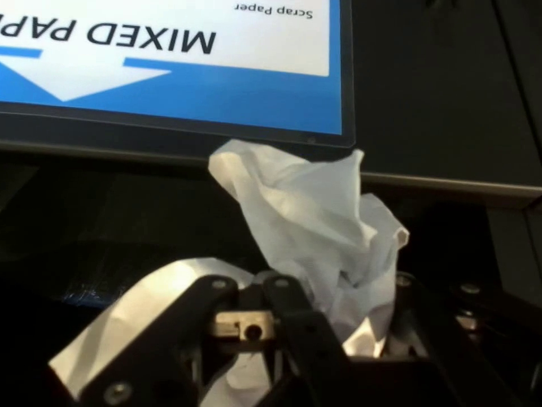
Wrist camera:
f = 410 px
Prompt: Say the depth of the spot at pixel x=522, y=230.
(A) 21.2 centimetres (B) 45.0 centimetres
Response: A

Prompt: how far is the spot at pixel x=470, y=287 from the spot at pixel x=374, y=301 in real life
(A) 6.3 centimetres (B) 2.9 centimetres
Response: B

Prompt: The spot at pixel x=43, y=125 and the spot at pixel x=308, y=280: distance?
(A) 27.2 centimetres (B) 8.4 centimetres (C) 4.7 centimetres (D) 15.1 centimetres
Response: D

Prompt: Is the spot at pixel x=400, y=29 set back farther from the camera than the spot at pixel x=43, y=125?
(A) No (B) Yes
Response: B

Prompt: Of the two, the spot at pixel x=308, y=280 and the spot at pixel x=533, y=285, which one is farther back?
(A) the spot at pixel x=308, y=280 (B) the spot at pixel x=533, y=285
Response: B

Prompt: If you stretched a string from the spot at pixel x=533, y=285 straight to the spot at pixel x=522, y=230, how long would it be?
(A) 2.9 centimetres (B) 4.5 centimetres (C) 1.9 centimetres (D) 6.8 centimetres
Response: A

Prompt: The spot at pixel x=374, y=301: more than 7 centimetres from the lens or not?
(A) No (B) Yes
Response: B

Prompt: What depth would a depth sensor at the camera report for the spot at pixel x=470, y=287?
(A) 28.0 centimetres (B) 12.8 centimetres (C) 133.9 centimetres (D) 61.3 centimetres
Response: B

